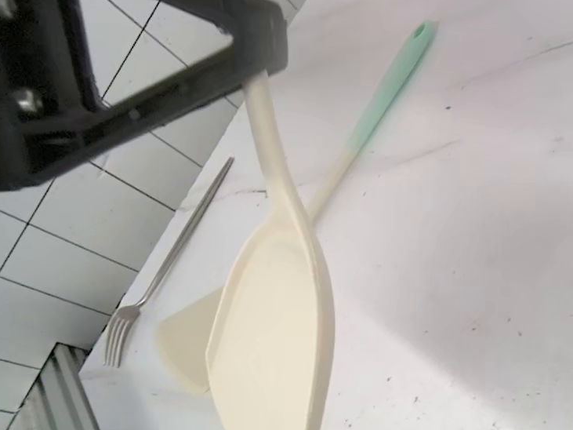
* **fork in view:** Yes.
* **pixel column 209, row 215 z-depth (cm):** 55
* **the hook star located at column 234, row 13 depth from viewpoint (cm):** Not in this picture.
